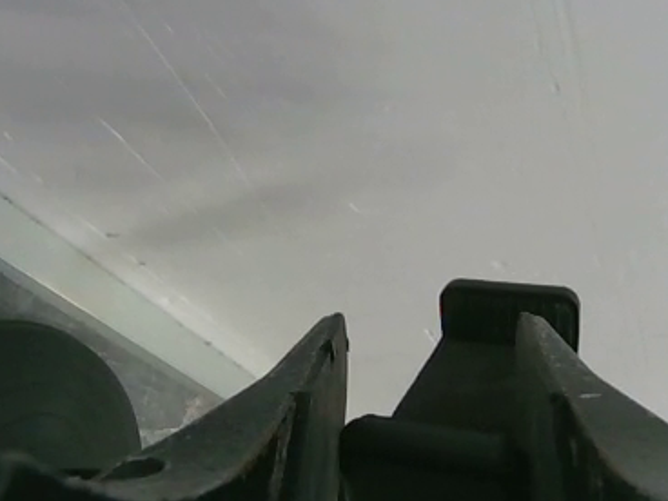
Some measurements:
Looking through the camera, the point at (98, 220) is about 11.3 in away.
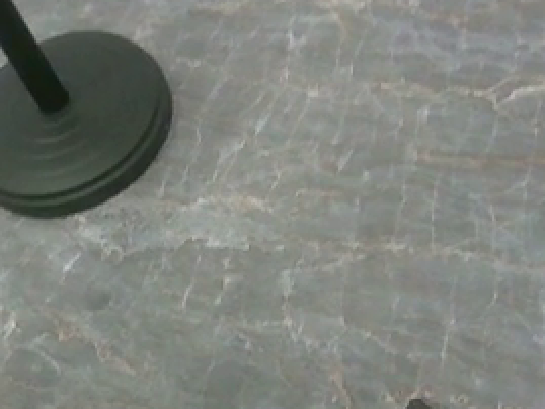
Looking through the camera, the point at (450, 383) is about 12.1 in away.
